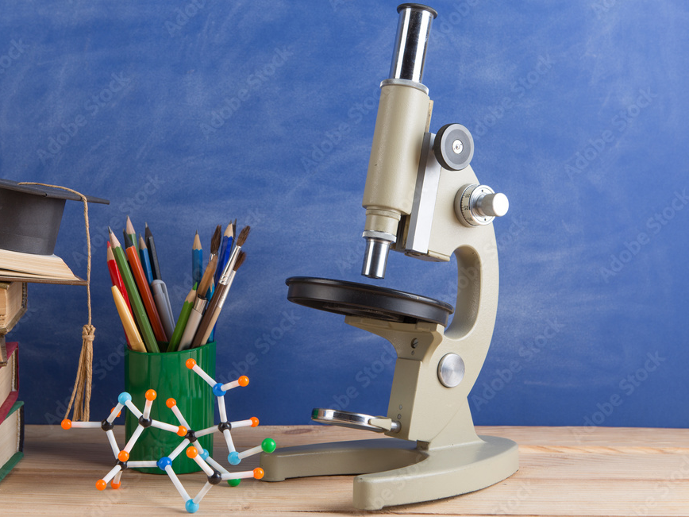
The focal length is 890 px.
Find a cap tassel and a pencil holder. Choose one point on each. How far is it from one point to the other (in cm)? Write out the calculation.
Cap tassel: pixel (88, 329), depth ≈ 64.7 cm
Pencil holder: pixel (176, 388), depth ≈ 67.1 cm
Gap across the image ≈ 7.6 cm
Depth gap = 67.1 − 64.7 = 2.4 cm
Total distance = √(gap across the image² + depth gap²) = √(7.6² + 2.4²) = 8.0 cm
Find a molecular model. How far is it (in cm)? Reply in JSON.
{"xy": [185, 445], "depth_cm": 64.5}
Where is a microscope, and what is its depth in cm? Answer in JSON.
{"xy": [416, 326], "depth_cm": 65.7}
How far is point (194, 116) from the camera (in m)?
0.814
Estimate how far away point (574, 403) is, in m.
0.840
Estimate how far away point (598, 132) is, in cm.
83.6
